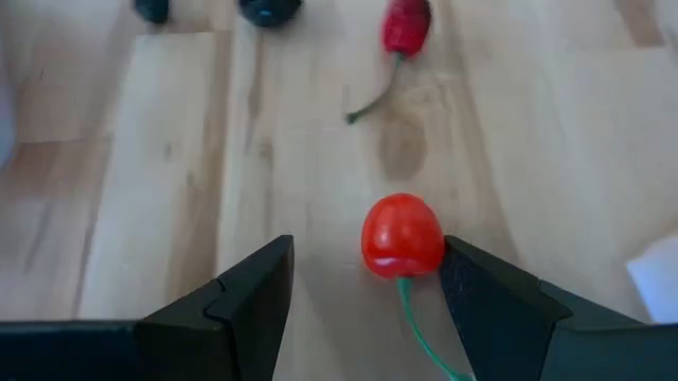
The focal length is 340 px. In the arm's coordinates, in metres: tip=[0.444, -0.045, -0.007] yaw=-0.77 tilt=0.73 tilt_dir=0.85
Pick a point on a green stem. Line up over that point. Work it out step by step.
Green stem: pixel (354, 115)
Where the gripper would land: (373, 253)
Error right in the picture ≈ -0.005 m
Error up in the picture ≈ 0.054 m
Picture right, in the arm's axes = (cos(yaw), sin(yaw)) = (cos(-0.77), sin(-0.77)) = (0.718, -0.696)
Picture up, in the arm's axes = (-sin(yaw), cos(yaw)) = (0.696, 0.718)
Move = error right · picture right + error up · picture up = -0.005 · (0.718, -0.696) + 0.054 · (0.696, 0.718) = (0.034, 0.042) m
Target = tip + move = (0.444, -0.045) + (0.034, 0.042) = (0.478, -0.003) m
Length of the move = √(0.034² + 0.042²) = 0.054 m
Lined up already (within 0.02 m)? 0.054 ≥ 0.02, so no
